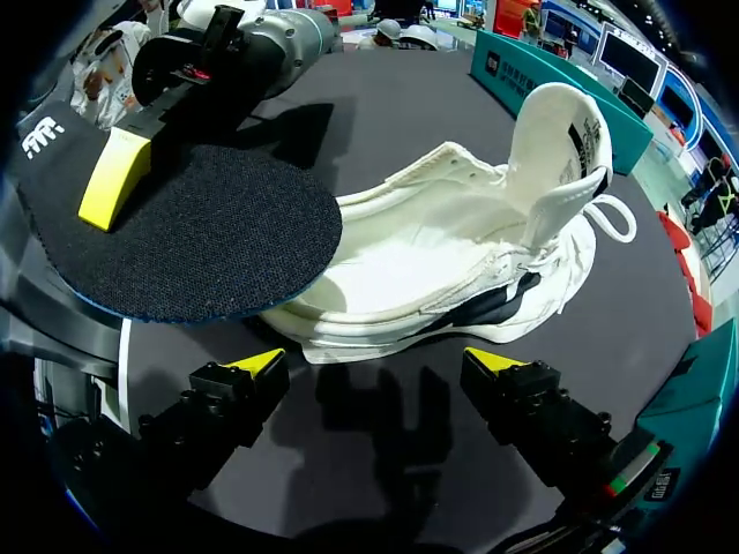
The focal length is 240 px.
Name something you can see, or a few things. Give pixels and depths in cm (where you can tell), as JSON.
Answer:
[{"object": "shoe", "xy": [462, 242]}, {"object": "insole", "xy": [186, 236], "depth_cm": 7.5}]

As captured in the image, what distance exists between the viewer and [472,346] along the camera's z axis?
0.177 metres

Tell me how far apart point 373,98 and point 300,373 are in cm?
43.4

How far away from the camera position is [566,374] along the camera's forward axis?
0.156 metres

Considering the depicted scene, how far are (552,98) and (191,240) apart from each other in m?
0.159

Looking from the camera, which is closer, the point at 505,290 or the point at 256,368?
the point at 256,368

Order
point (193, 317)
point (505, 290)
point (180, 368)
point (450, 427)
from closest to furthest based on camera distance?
point (193, 317), point (505, 290), point (450, 427), point (180, 368)

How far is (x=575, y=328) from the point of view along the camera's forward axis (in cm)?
17.5

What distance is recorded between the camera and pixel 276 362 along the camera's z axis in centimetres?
9.4

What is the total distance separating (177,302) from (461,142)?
13.88 inches

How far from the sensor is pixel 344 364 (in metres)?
0.176

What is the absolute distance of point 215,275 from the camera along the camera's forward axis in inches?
3.03

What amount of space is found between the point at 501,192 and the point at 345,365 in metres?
0.162

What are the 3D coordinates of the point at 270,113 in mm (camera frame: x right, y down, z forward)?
(-198, -289, 369)

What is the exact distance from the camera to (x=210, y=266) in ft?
0.253

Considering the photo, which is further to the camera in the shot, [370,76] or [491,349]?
[370,76]

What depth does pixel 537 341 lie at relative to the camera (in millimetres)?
174

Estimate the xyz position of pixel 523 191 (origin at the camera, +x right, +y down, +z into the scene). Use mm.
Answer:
(85, -43, 117)
